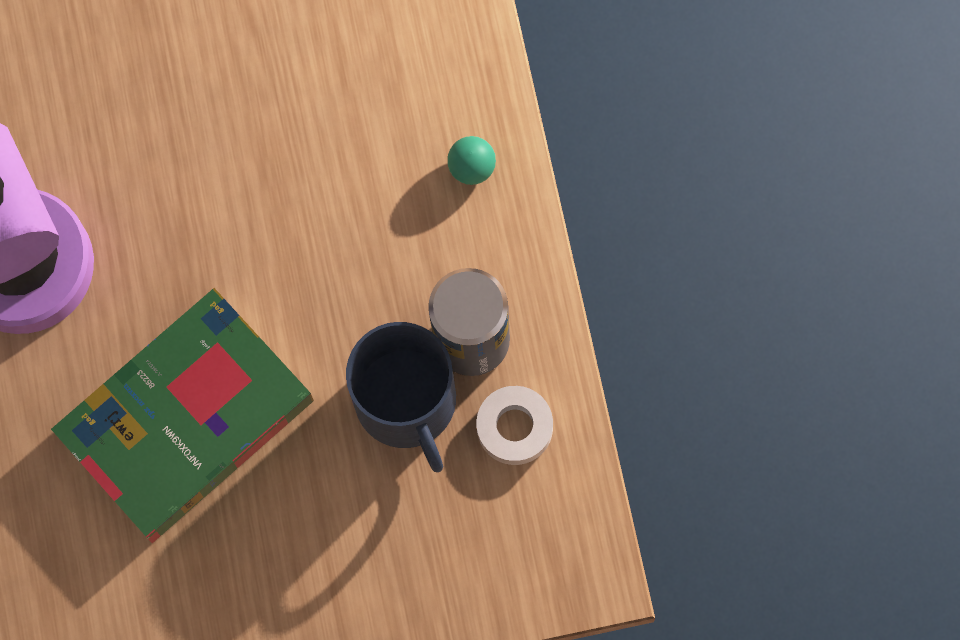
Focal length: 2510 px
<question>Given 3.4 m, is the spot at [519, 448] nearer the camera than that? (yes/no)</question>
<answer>Yes</answer>
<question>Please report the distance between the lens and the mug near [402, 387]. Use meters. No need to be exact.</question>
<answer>About 2.2 m</answer>
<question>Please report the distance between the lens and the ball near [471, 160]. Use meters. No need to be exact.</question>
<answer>About 2.2 m</answer>
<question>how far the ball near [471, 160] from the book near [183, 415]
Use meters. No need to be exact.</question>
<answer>About 0.3 m</answer>
